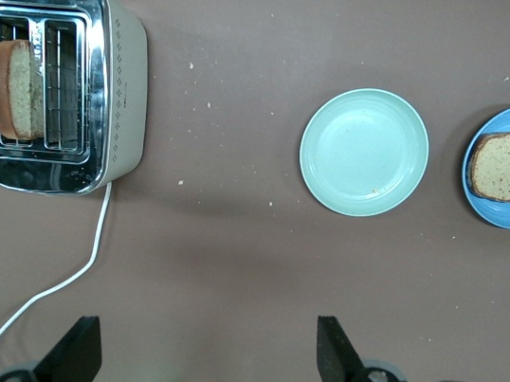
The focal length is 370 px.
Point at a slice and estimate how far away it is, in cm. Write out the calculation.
Location: (500, 169)
Edge pixels: (500, 133), (500, 201)
Apparent span = 201 − 133 = 68 px
Real span ≈ 10.7 cm
Distance from the camera = focal length × real span ÷ apparent span = 370 × 10.7 ÷ 68 = 58.2 cm
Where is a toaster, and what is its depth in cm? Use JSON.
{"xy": [88, 43], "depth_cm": 39.3}
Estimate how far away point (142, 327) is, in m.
0.66
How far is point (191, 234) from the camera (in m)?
0.62
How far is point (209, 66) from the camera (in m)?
0.57
